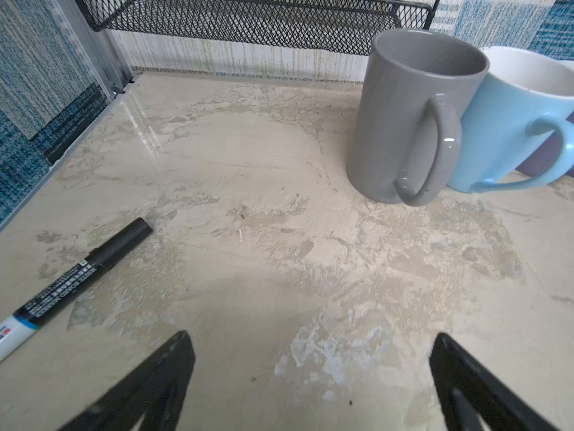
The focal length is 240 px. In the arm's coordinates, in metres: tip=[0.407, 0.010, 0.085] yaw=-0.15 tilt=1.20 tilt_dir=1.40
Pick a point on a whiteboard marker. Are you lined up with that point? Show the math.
Whiteboard marker: at (77, 276)
Where the gripper would land, going straight down: (306, 380)
Gap right in the picture ≈ -0.152 m
Gap up in the picture ≈ 0.051 m
Picture right, in the arm's axes = (cos(yaw), sin(yaw)) = (cos(-0.15), sin(-0.15)) = (0.989, -0.149)
Picture up, in the arm's axes = (-sin(yaw), cos(yaw)) = (0.149, 0.989)
Move = gap right × picture right + gap up × picture up = -0.152 × (0.989, -0.149) + 0.051 × (0.149, 0.989) = (-0.143, 0.073) m
New position = tip + move = (0.407, 0.010) + (-0.143, 0.073) = (0.264, 0.083) m
Length of the move = √((-0.143)² + 0.073²) = 0.161 m
Lined up (within 0.02 m)? 0.161 ≥ 0.02, so no
